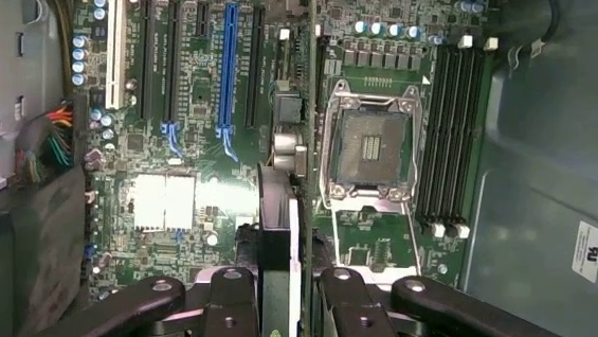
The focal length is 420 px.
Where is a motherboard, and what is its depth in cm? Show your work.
Position in the image: (197, 80)
Edges: (90, 116), (482, 119)
Span in pixels = √((482 - 90)² + (119 - 116)²) = 392 px
Actual span ≈ 30.3 cm
Distance from the camera = focal length × actual span / span in pixels = 420 × 30.3 / 392 = 32.5 cm
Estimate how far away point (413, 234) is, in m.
0.307
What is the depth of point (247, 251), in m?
0.129
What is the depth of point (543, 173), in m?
0.265
